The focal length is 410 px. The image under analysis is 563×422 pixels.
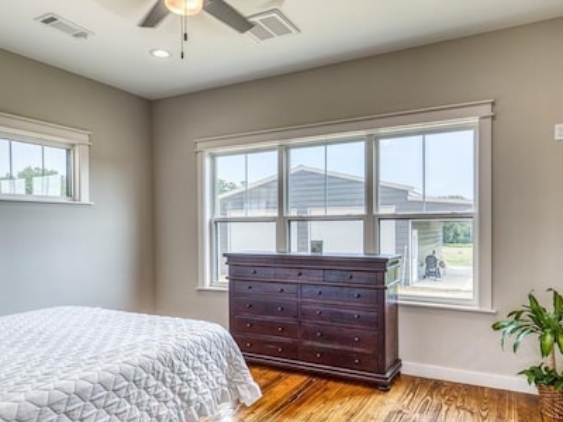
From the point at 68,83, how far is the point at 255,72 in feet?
5.75

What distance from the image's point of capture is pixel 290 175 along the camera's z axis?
13.5 ft

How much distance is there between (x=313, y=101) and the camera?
3902 mm

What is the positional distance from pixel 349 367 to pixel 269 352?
0.75 m

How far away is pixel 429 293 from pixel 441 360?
0.55 m

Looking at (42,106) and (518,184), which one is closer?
(518,184)

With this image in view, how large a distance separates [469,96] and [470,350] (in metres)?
1.99

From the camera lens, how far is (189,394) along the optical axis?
2.07m

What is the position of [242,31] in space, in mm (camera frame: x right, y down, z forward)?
(-233, -1091, 2582)

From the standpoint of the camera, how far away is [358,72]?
3683mm

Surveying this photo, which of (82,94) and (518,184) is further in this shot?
(82,94)

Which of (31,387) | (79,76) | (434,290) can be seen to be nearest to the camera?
(31,387)

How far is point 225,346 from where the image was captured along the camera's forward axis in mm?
2387

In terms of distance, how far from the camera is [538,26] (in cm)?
303

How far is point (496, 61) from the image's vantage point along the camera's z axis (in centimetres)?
315

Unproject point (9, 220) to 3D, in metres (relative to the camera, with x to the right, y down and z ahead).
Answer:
(-2.25, 0.08, 3.44)

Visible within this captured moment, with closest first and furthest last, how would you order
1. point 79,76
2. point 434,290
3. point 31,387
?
point 31,387
point 434,290
point 79,76

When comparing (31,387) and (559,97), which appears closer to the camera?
(31,387)

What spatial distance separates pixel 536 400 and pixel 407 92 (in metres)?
2.53

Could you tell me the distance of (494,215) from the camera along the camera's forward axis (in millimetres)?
3119

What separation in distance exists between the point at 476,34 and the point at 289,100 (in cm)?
167

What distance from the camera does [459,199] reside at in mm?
3306

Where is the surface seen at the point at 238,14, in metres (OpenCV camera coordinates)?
(-0.24, -1.10, 2.39)
